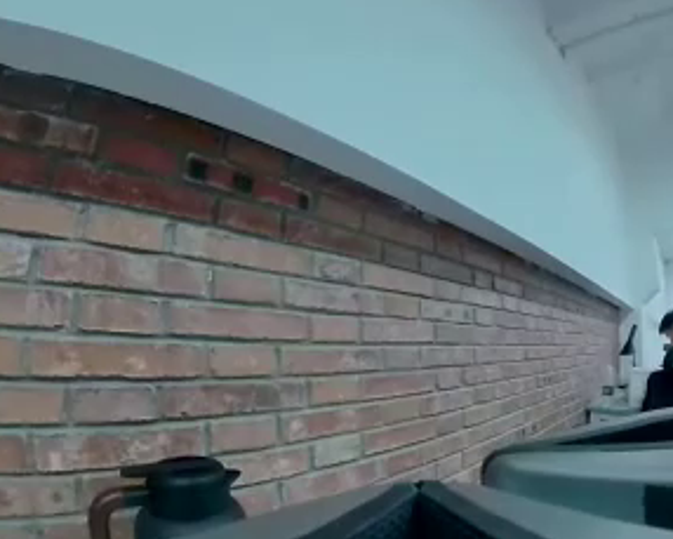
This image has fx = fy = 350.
<question>I'm trying to figure out if pixel (340, 276) or pixel (462, 342) is closer to the camera. Which?</question>
<answer>pixel (340, 276)</answer>
<question>I'm trying to figure out if pixel (605, 90) or pixel (316, 217) is closer to the camera. Which?</question>
<answer>pixel (316, 217)</answer>
<question>I'm trying to figure out if pixel (325, 356) or pixel (608, 342) is closer to the camera. Which?</question>
<answer>pixel (325, 356)</answer>
<question>Depth to pixel (615, 76), please. [cm]</question>
<answer>200.8 centimeters</answer>
